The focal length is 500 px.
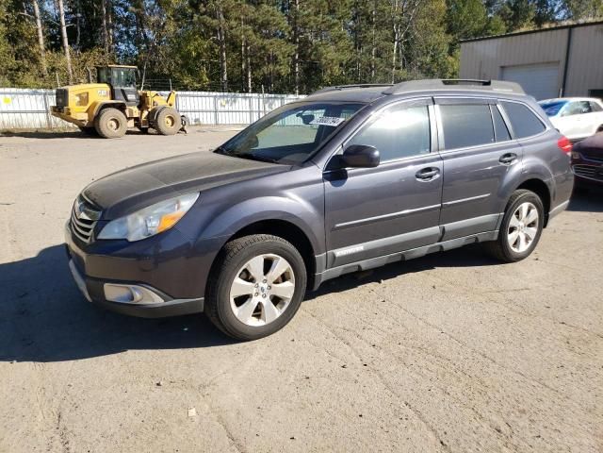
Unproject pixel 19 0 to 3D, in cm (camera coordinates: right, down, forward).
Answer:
(-1934, -1547, 3434)

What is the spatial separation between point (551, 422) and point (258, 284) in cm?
191

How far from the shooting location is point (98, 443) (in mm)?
2486

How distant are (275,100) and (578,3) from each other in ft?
197

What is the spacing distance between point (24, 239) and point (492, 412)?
5382mm

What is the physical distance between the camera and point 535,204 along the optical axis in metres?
5.07

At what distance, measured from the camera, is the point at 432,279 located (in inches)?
183

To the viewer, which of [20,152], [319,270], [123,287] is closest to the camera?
[123,287]

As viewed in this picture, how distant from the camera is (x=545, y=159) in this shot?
200 inches

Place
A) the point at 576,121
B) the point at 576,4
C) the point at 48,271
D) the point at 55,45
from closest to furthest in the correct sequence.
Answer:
the point at 48,271 < the point at 576,121 < the point at 55,45 < the point at 576,4

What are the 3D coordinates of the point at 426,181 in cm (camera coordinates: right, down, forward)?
(104, -37, 418)

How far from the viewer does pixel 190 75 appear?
42812mm

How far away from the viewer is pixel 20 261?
5070 mm

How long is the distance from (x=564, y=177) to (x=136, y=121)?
19011 mm

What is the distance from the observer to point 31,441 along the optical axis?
8.21ft

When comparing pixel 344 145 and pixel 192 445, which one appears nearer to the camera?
pixel 192 445

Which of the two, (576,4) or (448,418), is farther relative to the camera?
(576,4)

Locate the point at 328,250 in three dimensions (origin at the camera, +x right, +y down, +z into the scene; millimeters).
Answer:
(201, 180, 3752)

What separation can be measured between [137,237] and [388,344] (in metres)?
1.82

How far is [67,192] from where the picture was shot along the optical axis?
864 centimetres

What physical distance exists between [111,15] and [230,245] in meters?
42.0

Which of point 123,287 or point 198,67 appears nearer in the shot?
point 123,287

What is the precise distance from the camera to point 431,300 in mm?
4191
